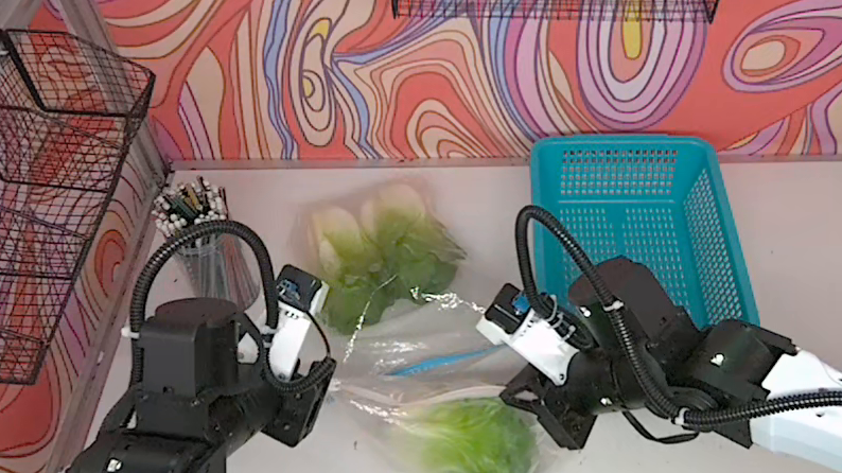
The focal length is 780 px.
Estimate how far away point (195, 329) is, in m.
0.533
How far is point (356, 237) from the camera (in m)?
1.030
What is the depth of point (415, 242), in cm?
100.7
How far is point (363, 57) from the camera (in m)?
1.120
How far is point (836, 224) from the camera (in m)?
1.168
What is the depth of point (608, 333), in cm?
60.7
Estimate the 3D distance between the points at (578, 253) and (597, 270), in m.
0.072
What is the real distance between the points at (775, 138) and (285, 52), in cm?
76.8
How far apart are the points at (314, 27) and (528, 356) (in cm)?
63.7
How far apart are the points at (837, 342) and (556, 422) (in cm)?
52.9
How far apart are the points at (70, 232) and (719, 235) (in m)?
0.753
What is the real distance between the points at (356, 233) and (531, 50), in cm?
36.6
